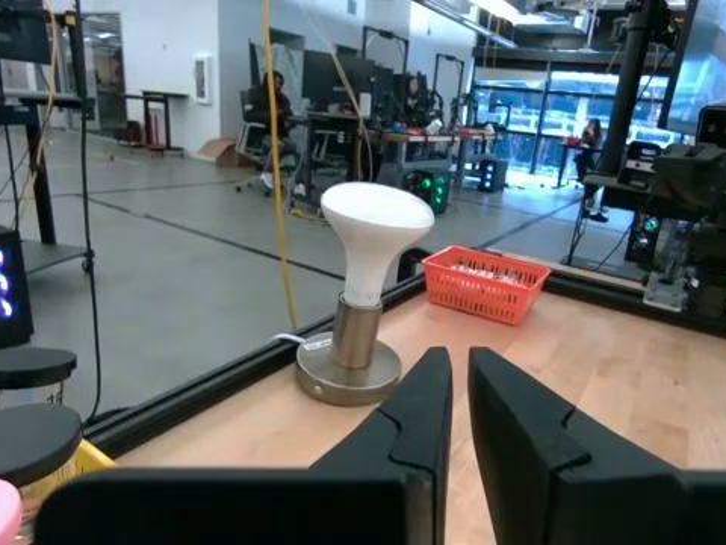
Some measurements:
Of the surface at <198, 389> and the surface at <47, 96>, the more remote from the camera is the surface at <47, 96>.
Between the surface at <114, 374> and the surface at <557, 283>, the one lying at greater depth is the surface at <114, 374>.
The surface at <477, 155> has a depth from the camera of 194.3 in.
From the viewpoint of this photo, the surface at <475, 270> is 27.9 in away.
The distance separating the surface at <114, 374> and the surface at <557, 283> is roughly 65.9 in.
The camera sees the surface at <563, 374> at a depth of 19.4 in.
The Euclidean distance from the surface at <198, 389> to the surface at <47, 96> measures 105.8 in.
